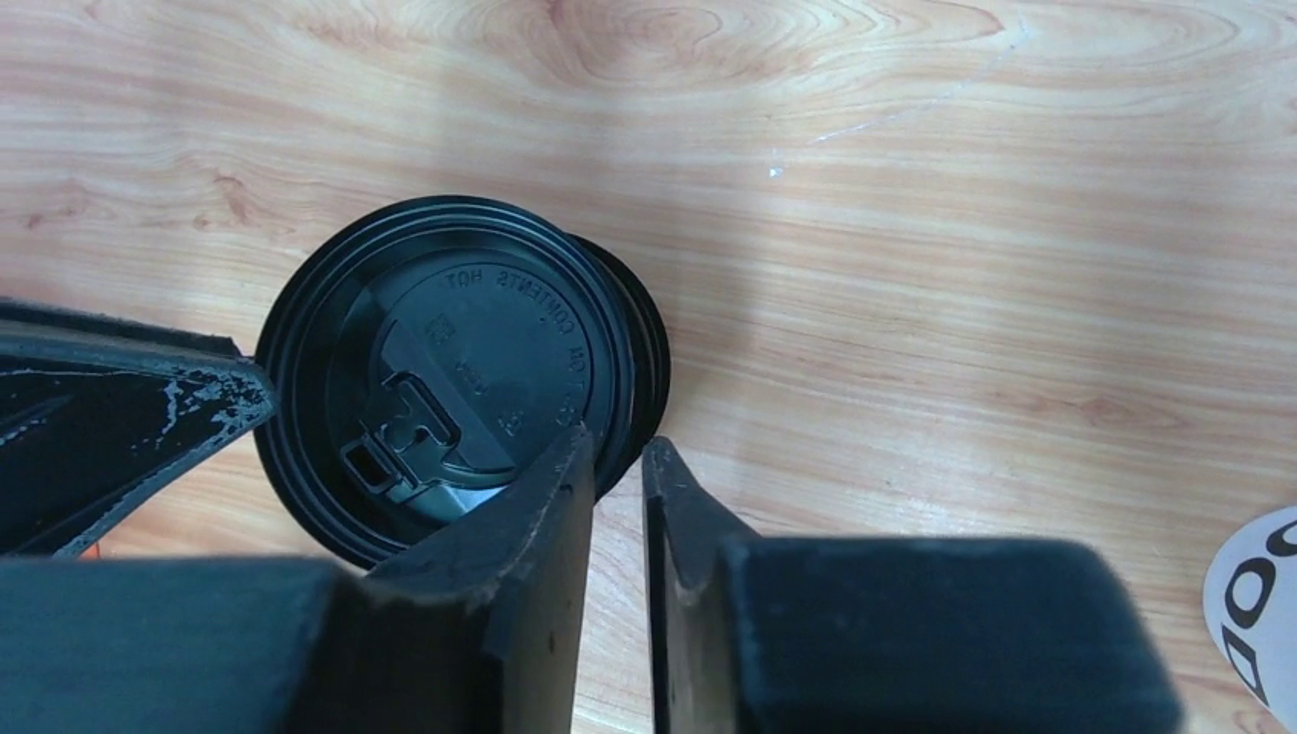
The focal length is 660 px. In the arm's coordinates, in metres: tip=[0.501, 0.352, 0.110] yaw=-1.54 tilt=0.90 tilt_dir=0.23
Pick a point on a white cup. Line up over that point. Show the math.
White cup: at (1250, 587)
Where the gripper would land: (624, 438)
Offset right in the image ≈ 0.156 m
Offset up in the image ≈ -0.043 m
Image right, in the arm's axes = (cos(yaw), sin(yaw)) = (cos(-1.54), sin(-1.54)) = (0.031, -1.000)
Image up, in the arm's axes = (-sin(yaw), cos(yaw)) = (1.000, 0.031)
Move = offset right × image right + offset up × image up = 0.156 × (0.031, -1.000) + (-0.043) × (1.000, 0.031) = (-0.038, -0.157) m
Target = tip + move = (0.501, 0.352) + (-0.038, -0.157) = (0.463, 0.195) m
Length of the move = √((-0.038)² + (-0.157)²) = 0.162 m
Already lined up (within 0.02 m)? 0.162 ≥ 0.02, so no
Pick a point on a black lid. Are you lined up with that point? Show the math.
Black lid: at (465, 335)
Where the gripper would land: (624, 438)
Offset right in the image ≈ -0.042 m
Offset up in the image ≈ 0.025 m
Image right, in the arm's axes = (cos(yaw), sin(yaw)) = (cos(-1.54), sin(-1.54)) = (0.031, -1.000)
Image up, in the arm's axes = (-sin(yaw), cos(yaw)) = (1.000, 0.031)
Move = offset right × image right + offset up × image up = -0.042 × (0.031, -1.000) + 0.025 × (1.000, 0.031) = (0.024, 0.043) m
Target = tip + move = (0.501, 0.352) + (0.024, 0.043) = (0.525, 0.395) m
Length of the move = √(0.024² + 0.043²) = 0.049 m
Lined up (within 0.02 m)? 0.049 ≥ 0.02, so no
